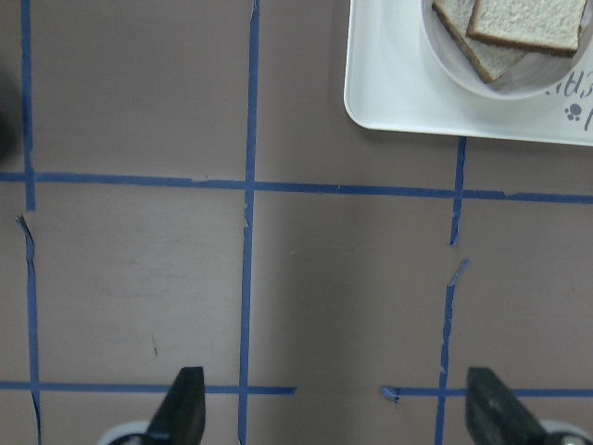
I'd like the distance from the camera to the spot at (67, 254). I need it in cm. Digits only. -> 48.3
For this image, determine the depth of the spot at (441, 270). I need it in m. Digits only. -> 0.506
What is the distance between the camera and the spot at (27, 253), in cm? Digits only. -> 48.1
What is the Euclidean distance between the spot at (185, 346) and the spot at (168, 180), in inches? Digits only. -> 7.6
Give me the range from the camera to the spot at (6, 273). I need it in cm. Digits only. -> 48.2
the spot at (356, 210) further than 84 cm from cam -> No.
